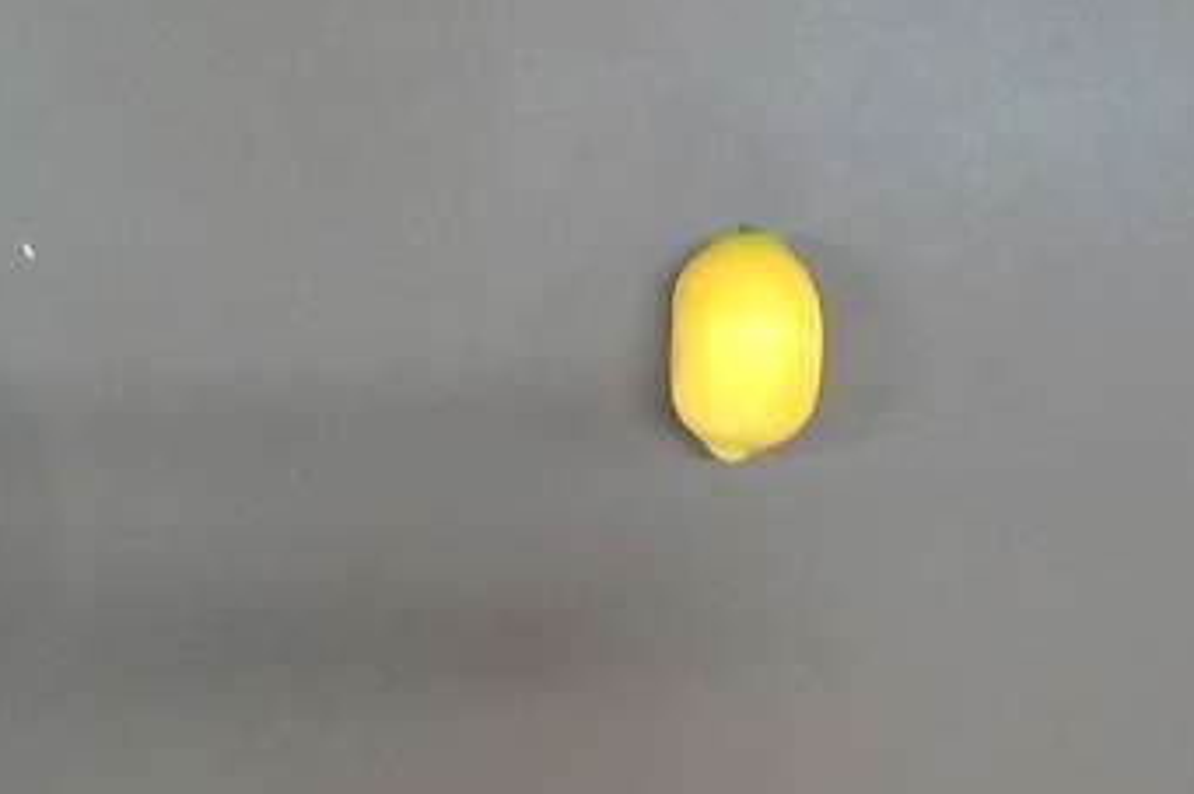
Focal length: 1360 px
<question>What is the real-world size of the lemon at its longest? Give it in inches. A rough figure will do. Digits only.</question>
<answer>3</answer>
<question>What's the grasp width for the lemon? Give it in inches. A rough figure will do. Digits only.</question>
<answer>2</answer>
<question>What's the distance to the lemon from the camera position? Give it in inches. A rough figure will do. Digits only.</question>
<answer>20</answer>
